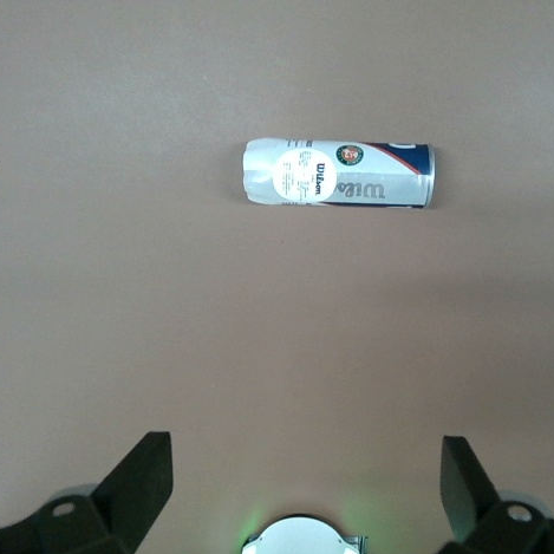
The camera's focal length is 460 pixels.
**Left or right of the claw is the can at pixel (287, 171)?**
I'd say left.

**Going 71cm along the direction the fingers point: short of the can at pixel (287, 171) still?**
No

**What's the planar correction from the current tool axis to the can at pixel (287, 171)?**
Move the gripper 4.4cm left and 16.0cm up.

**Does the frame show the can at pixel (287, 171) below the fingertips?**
No.

